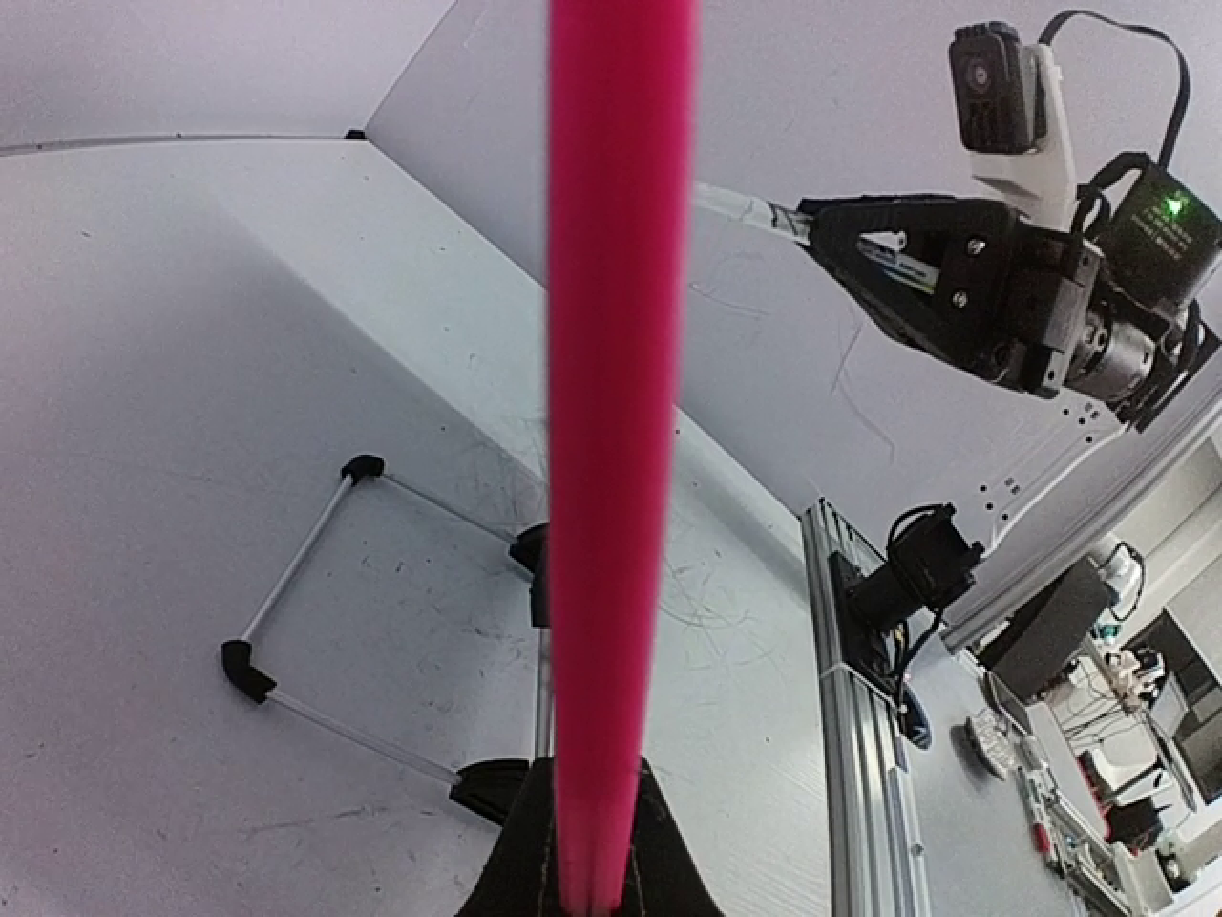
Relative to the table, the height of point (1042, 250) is 29.8 centimetres.
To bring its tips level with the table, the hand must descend 15.3 centimetres.
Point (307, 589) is 0.0 centimetres above the table.
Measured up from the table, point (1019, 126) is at 33.0 centimetres.
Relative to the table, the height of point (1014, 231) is 29.5 centimetres.
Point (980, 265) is 27.4 centimetres above the table.
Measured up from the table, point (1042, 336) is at 27.2 centimetres.
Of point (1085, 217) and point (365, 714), point (1085, 217) is higher.
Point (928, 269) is 25.8 centimetres above the table.
